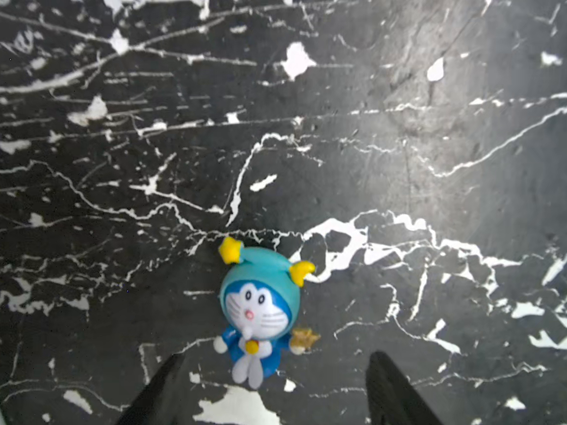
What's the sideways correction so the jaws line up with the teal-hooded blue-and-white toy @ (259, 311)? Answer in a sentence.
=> I'd say 0.3 in to the left.
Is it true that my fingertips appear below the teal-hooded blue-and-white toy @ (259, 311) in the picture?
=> Yes.
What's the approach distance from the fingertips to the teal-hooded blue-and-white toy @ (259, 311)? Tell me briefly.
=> About 0.7 in, forward only.
